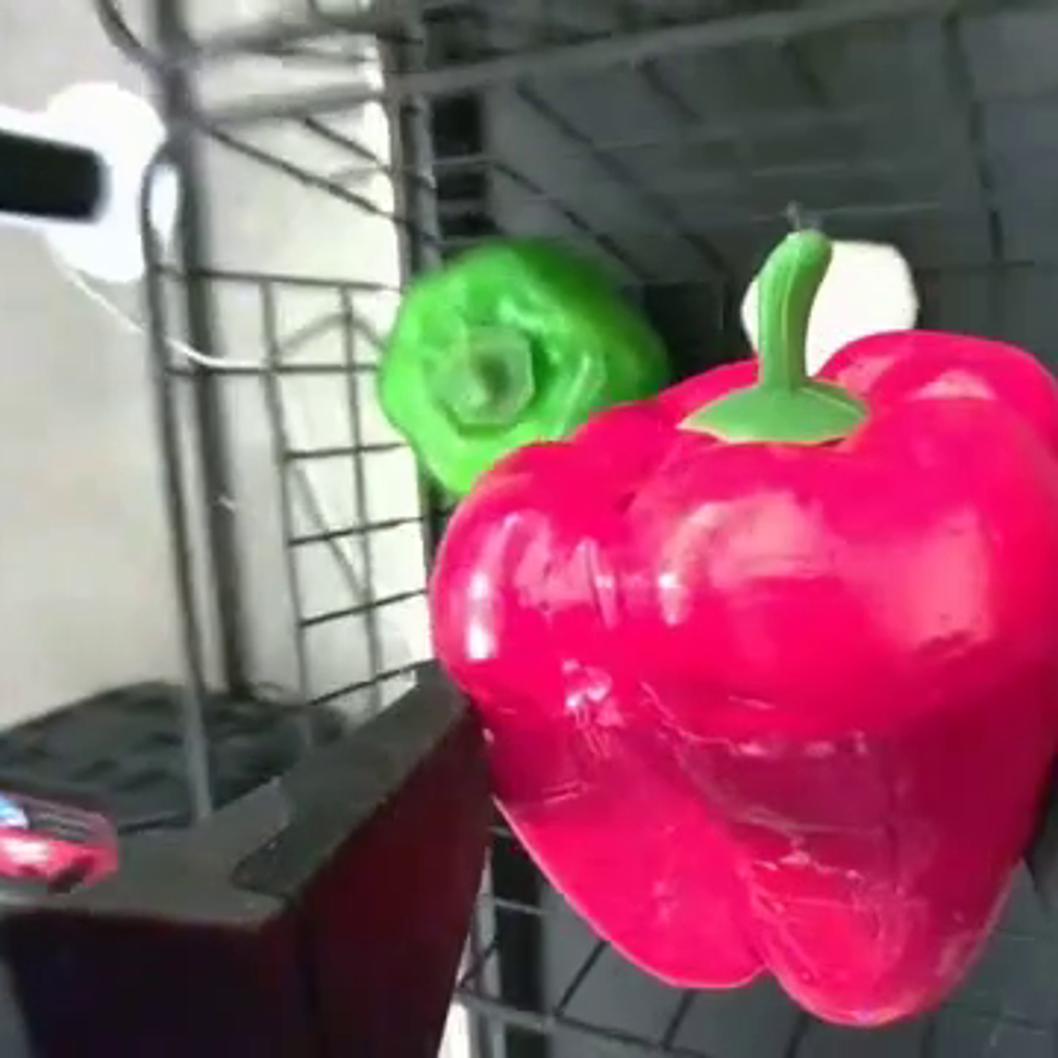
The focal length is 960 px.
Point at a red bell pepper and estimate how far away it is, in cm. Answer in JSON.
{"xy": [780, 662], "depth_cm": 7.8}
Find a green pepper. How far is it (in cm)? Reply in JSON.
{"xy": [512, 351], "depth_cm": 25.5}
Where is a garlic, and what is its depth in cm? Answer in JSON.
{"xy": [859, 280], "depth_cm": 25.1}
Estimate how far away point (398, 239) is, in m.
0.336
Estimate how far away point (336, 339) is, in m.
0.365
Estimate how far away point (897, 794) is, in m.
0.085
